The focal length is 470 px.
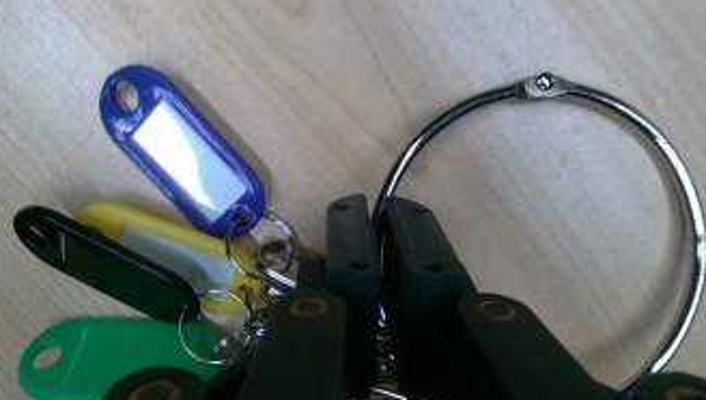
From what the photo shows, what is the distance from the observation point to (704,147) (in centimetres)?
12.5

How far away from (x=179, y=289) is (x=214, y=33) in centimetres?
6.2

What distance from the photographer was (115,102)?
4.26 inches

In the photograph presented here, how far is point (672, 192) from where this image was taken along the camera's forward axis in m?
0.13

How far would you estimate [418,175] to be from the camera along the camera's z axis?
120mm

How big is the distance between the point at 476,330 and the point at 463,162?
6.3 centimetres

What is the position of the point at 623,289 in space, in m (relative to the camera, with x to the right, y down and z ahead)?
(0.074, 0.024, 0.129)

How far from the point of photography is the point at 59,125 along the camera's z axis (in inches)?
4.43

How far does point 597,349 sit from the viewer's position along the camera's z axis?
13.1 cm

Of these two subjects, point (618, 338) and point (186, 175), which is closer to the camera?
point (186, 175)

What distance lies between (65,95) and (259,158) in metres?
0.05

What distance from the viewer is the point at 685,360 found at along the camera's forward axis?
13.3 centimetres

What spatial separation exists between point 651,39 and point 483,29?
0.04 m

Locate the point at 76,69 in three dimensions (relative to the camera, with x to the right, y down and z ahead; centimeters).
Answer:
(-6.7, -3.1, 11.1)

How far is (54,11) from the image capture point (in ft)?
0.36
